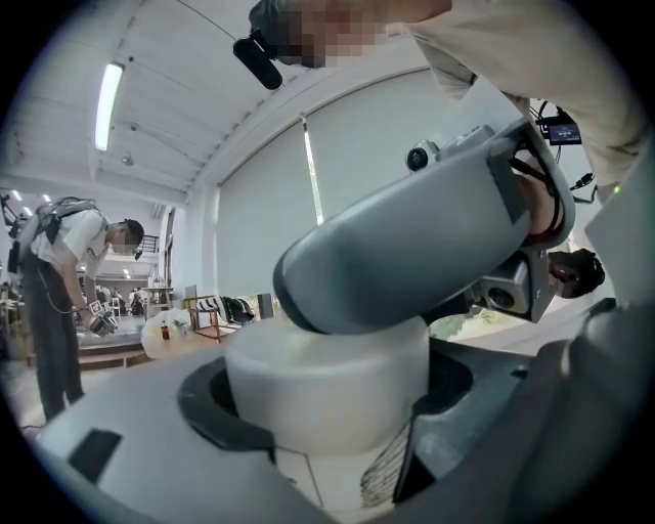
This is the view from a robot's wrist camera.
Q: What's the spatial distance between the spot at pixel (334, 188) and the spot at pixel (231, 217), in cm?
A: 150.4 centimetres
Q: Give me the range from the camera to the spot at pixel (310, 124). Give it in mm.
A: 1354 millimetres
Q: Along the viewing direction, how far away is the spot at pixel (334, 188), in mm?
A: 1173 millimetres
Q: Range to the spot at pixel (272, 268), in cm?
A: 139.3 centimetres
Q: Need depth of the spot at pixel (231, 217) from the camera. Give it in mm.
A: 1842 millimetres
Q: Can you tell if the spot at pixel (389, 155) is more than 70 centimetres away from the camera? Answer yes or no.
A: yes
